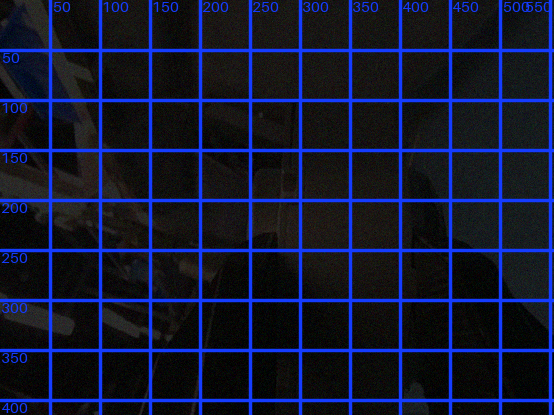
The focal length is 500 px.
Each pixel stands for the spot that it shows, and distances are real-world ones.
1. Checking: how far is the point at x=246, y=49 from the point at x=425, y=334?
92 cm
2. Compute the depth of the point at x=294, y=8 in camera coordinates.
86 cm
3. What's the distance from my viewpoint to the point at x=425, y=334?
9 cm
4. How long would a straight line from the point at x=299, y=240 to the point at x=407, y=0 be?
86 cm
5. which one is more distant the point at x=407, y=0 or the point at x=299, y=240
the point at x=407, y=0
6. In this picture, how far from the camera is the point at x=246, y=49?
94 cm
